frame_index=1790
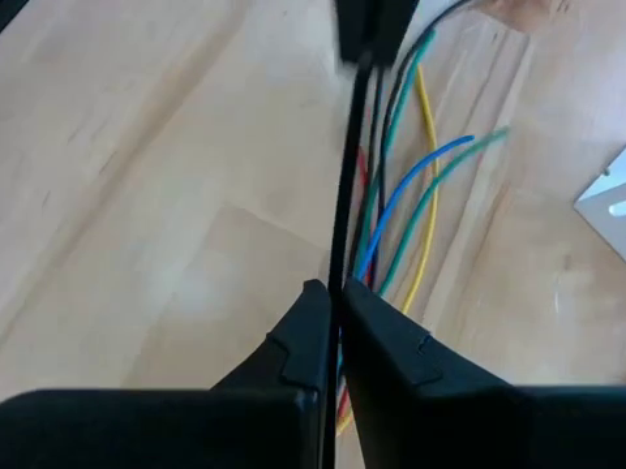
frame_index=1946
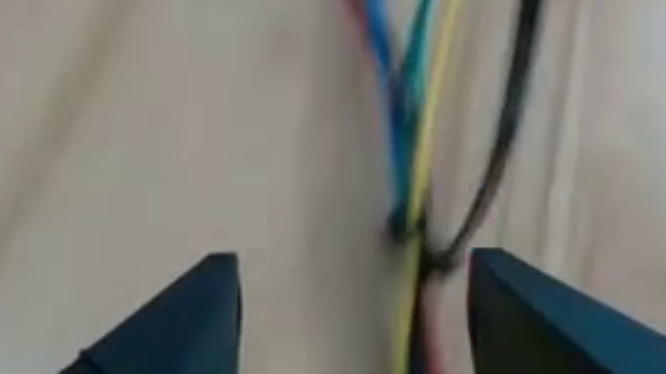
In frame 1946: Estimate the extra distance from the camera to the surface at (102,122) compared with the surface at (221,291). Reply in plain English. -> Something like 10.8 centimeters.
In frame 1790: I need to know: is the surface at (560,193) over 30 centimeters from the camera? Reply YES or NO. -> NO
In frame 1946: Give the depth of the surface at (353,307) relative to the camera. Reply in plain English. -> Depth: 20.1 centimeters.
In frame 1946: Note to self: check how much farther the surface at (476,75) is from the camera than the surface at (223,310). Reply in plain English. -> The surface at (476,75) is 15.4 centimeters farther back.
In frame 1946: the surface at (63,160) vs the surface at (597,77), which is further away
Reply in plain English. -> Farther: the surface at (597,77)
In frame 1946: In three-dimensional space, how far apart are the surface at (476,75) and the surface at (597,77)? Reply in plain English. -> approx 4.5 centimeters
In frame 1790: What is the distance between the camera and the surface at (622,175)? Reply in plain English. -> The surface at (622,175) sits about 19.3 centimeters away.
